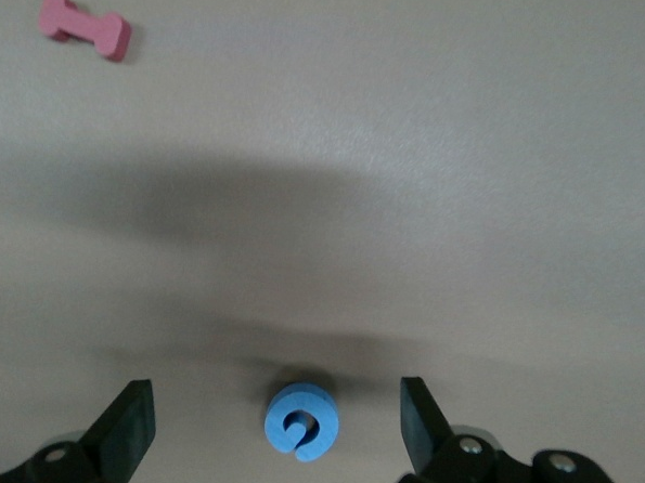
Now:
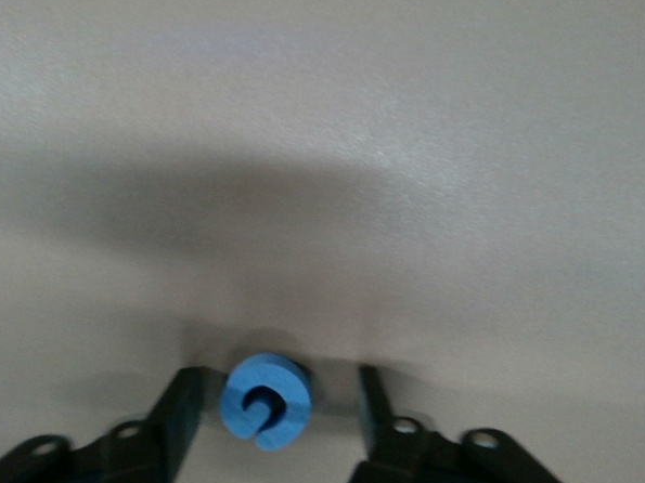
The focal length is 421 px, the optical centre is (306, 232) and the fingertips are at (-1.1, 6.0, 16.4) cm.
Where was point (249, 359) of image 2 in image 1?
[287, 387]
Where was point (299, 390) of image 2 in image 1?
[329, 412]
